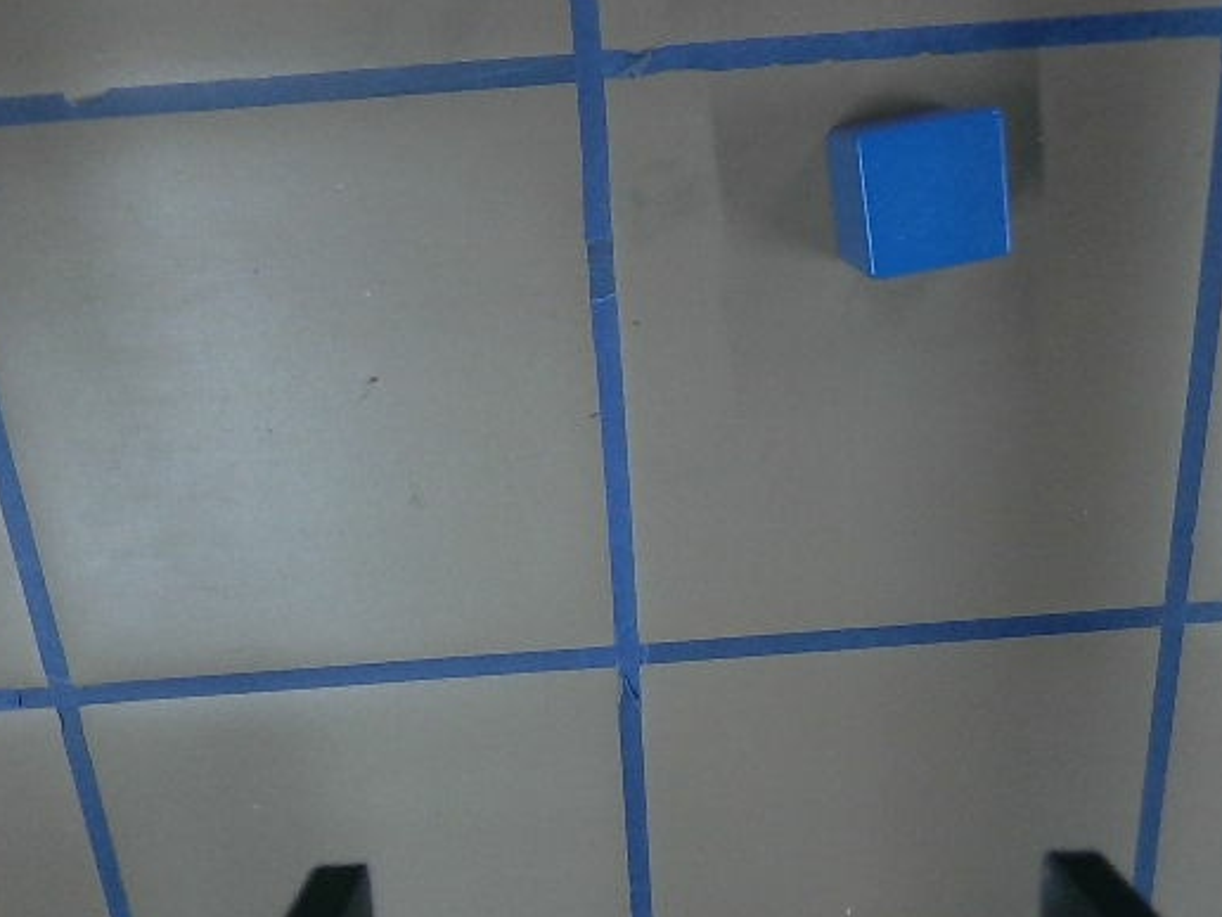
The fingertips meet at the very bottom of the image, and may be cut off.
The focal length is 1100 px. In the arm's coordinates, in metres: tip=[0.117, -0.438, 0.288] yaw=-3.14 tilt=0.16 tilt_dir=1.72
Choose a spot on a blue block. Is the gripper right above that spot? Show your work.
Blue block: pixel (922, 183)
Where the gripper would land: (633, 442)
Error right in the image ≈ 0.096 m
Error up in the image ≈ 0.098 m
Image right, in the arm's axes = (cos(yaw), sin(yaw)) = (cos(-3.14), sin(-3.14)) = (-1.000, -0.002)
Image up, in the arm's axes = (-sin(yaw), cos(yaw)) = (0.002, -1.000)
Move = error right · image right + error up · image up = 0.096 · (-1.000, -0.002) + 0.098 · (0.002, -1.000) = (-0.096, -0.098) m
New position = tip + move = (0.117, -0.438) + (-0.096, -0.098) = (0.021, -0.536) m
Distance to move = √((-0.096)² + (-0.098)²) = 0.137 m
Lined up (within 0.02 m)? 0.137 ≥ 0.02, so no
